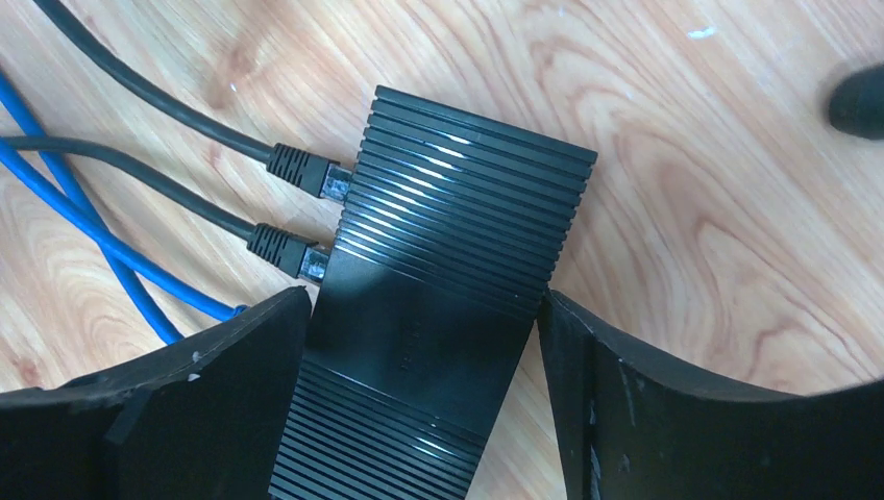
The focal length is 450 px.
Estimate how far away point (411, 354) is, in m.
0.14
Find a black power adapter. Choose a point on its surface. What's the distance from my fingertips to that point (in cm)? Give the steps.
Where the fingertips would meet: pixel (419, 301), depth ≈ 14.9 cm
Black power adapter: pixel (468, 186), depth ≈ 12.8 cm
Ahead = object depth - fingertip depth = 12.8 - 14.9 = -2.1 cm
Right of the fingertips ≈ 1.5 cm
Down from the fingertips ≈ -3.5 cm
Total distance = sqrt(ahead^2 + right^2 + down^2) = sqrt((-2.1)^2 + 1.5^2 + (-3.5)^2) = 4.3 cm
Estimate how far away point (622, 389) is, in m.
0.08
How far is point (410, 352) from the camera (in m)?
0.14
